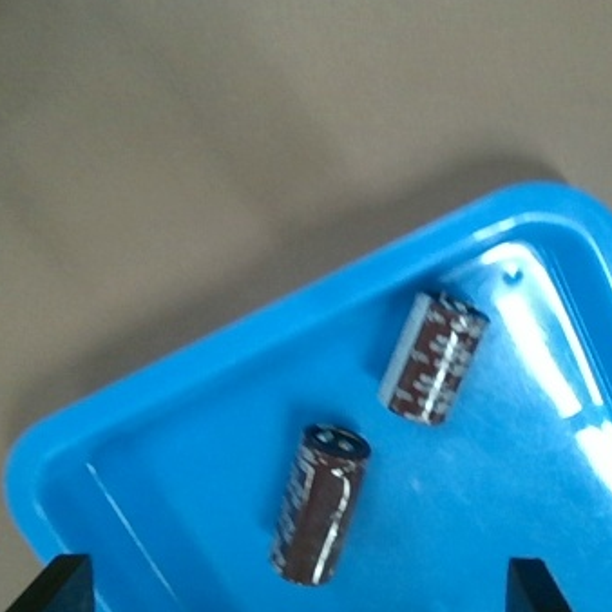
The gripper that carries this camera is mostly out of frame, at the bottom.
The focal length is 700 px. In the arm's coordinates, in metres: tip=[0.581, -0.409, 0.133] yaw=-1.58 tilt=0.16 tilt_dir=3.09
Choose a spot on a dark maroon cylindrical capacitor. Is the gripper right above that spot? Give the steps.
Dark maroon cylindrical capacitor: pixel (332, 457)
Where the gripper would land: (321, 399)
Error right in the image ≈ 0.005 m
Error up in the image ≈ -0.014 m
Image right, in the arm's axes = (cos(yaw), sin(yaw)) = (cos(-1.58), sin(-1.58)) = (-0.009, -1.000)
Image up, in the arm's axes = (-sin(yaw), cos(yaw)) = (1.000, -0.009)
Move = error right × image right + error up × image up = 0.005 × (-0.009, -1.000) + (-0.014) × (1.000, -0.009) = (-0.014, -0.005) m
Goal = tip + move = (0.581, -0.409) + (-0.014, -0.005) = (0.567, -0.414) m
Distance to move = √((-0.014)² + (-0.005)²) = 0.015 m
Lined up (within 0.02 m)? 0.015 < 0.02, so yes
